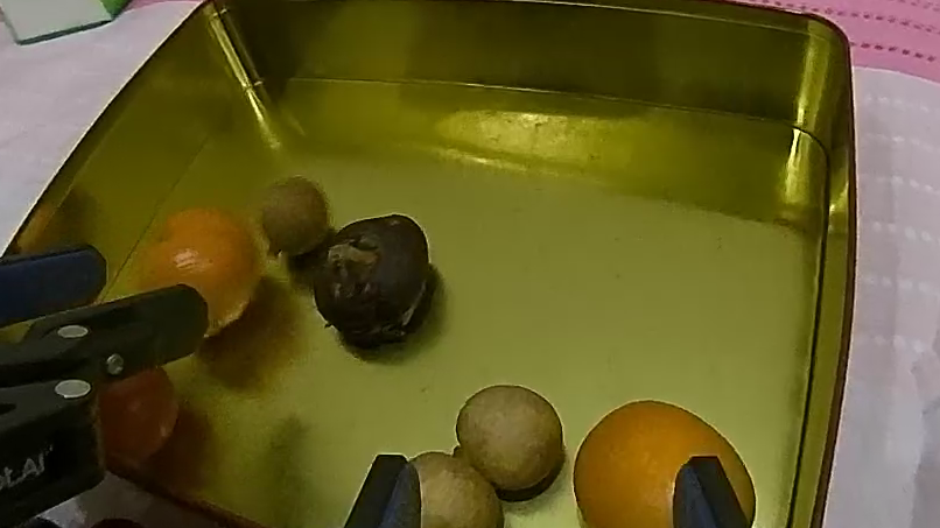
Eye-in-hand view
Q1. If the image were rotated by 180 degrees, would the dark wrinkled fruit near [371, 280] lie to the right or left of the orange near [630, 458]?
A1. right

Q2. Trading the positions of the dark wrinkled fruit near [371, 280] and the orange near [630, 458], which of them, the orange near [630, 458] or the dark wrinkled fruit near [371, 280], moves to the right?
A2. the dark wrinkled fruit

